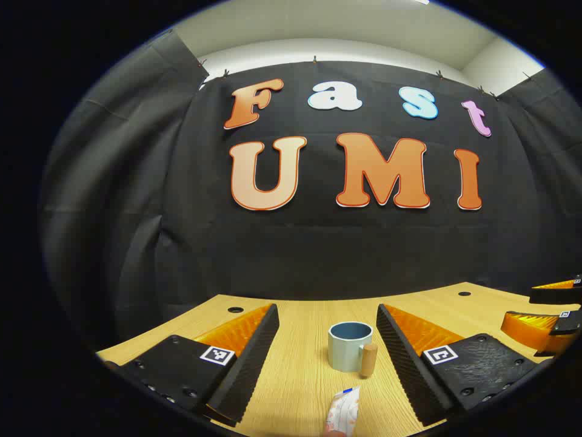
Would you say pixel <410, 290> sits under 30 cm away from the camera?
No
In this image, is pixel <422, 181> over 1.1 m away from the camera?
No
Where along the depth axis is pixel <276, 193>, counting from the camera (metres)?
0.567 m
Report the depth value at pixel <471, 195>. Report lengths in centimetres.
45.9 cm
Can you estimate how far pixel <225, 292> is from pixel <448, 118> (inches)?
44.3 in
